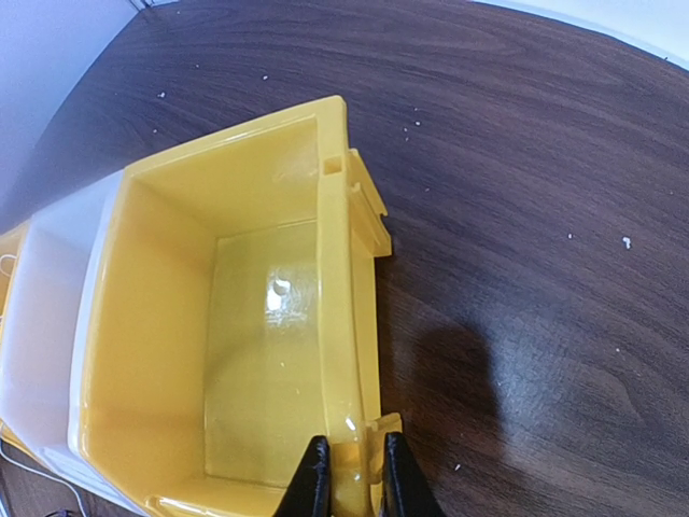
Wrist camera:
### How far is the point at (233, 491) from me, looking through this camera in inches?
Maybe 5.8 inches.

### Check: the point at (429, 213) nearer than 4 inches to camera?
No.

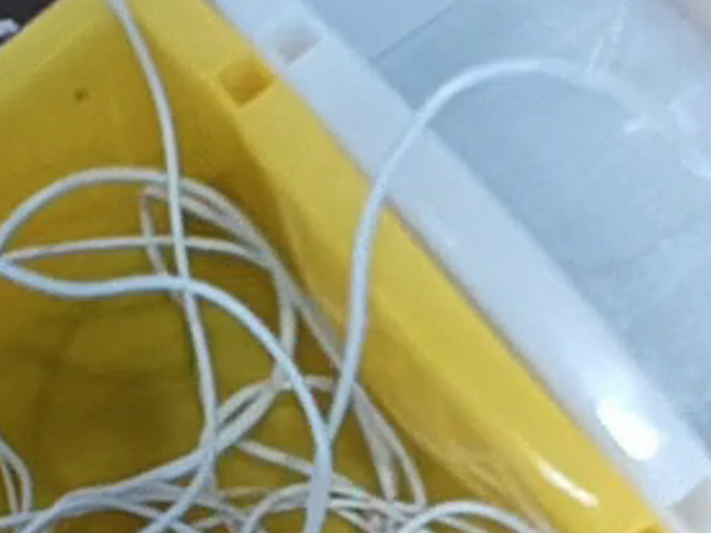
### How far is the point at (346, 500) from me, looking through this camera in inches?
Maybe 6.8 inches.

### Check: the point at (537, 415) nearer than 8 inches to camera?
Yes.

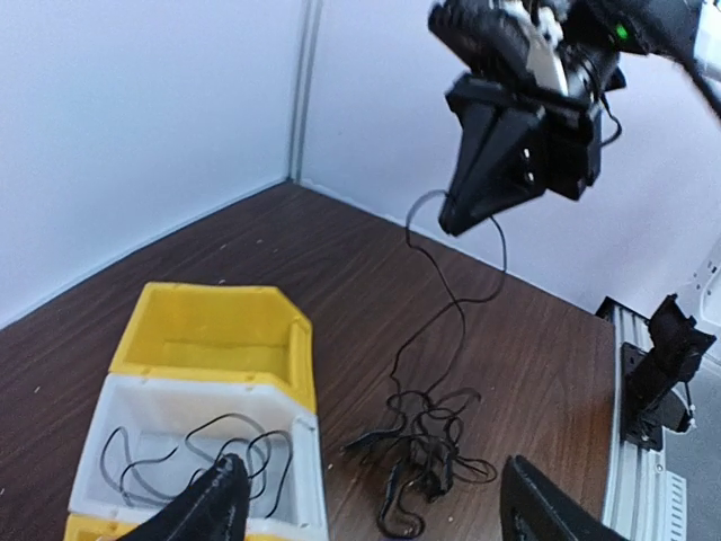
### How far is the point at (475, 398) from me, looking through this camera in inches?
Maybe 15.8 inches.

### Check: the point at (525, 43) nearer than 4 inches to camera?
No.

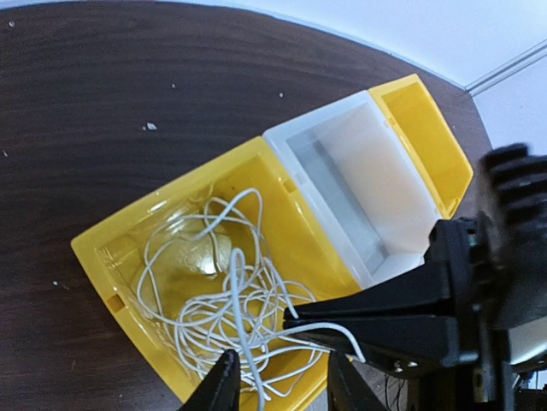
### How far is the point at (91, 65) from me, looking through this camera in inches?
Maybe 7.8 inches.

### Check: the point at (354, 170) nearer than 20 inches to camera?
Yes.

